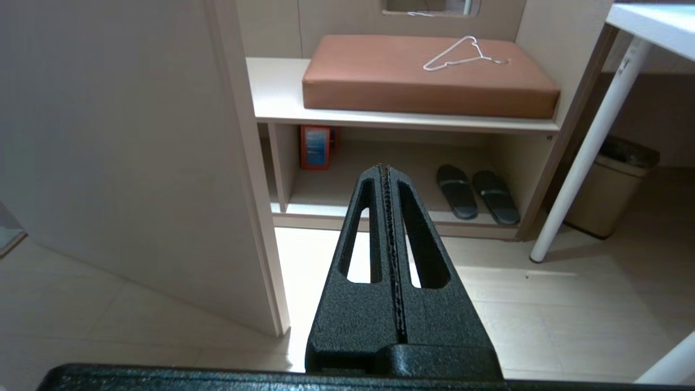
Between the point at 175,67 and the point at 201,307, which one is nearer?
the point at 175,67

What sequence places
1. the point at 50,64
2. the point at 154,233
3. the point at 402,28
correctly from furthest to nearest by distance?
the point at 402,28, the point at 154,233, the point at 50,64

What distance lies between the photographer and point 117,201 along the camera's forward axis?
78.6 cm

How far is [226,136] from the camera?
536 millimetres

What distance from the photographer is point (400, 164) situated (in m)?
1.381

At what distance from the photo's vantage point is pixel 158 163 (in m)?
0.640

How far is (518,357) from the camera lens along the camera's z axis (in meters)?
0.842

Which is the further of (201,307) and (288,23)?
(288,23)

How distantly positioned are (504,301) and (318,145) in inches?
31.60

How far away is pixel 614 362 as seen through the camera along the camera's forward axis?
32.49 inches

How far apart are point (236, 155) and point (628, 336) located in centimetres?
103.6

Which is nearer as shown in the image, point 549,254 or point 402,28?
point 549,254

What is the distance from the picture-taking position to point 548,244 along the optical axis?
1023mm

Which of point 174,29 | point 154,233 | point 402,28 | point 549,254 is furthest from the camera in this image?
point 402,28

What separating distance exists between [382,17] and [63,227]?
1.201m

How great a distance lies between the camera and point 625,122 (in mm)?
1364

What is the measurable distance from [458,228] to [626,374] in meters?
0.550

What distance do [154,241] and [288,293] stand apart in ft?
1.247

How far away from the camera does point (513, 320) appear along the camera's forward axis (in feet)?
3.019

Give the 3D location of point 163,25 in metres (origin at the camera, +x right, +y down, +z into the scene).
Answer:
(-0.243, -0.225, 0.456)

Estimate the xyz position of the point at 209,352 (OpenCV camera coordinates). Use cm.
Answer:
(-34.7, 39.1, 87.5)

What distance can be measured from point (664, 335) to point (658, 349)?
5.6 cm

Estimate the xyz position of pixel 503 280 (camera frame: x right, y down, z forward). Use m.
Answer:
(0.458, 0.246, 1.021)
